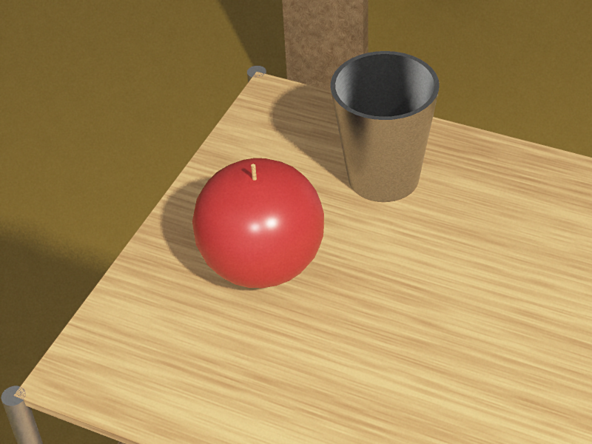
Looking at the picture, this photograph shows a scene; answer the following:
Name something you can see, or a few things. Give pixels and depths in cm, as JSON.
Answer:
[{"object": "cup", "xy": [388, 140], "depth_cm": 72.4}]

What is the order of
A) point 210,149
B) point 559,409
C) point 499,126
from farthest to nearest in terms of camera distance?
point 499,126, point 210,149, point 559,409

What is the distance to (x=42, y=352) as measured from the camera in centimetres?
223.6

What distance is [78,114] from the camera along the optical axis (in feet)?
8.886

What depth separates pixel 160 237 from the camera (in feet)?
2.484

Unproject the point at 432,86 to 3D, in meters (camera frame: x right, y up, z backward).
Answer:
(0.082, 0.081, -0.735)

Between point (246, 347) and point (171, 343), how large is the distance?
0.044 metres

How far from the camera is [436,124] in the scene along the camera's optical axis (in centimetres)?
82.0

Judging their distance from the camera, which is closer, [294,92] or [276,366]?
[276,366]

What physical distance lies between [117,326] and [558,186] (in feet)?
0.952

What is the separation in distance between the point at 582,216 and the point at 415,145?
11.5 cm

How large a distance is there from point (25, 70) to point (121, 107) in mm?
280

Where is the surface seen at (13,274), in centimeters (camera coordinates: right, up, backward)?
(-55.0, -10.3, -237.6)

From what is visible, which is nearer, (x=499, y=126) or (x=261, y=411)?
(x=261, y=411)

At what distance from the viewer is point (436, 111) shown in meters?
2.663

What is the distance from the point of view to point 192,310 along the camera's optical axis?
0.714 metres

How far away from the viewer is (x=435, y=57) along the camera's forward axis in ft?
9.172

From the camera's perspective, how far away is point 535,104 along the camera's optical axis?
2.664 m
